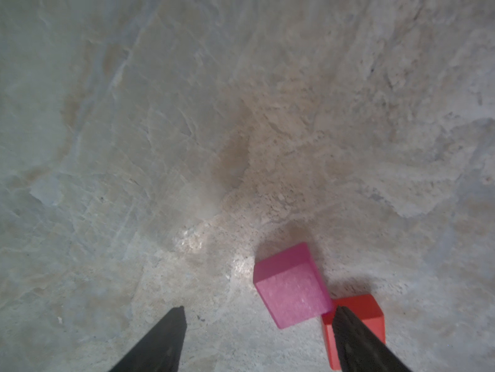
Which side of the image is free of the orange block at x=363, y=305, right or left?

left

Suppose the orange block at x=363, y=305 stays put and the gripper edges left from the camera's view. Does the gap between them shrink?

no

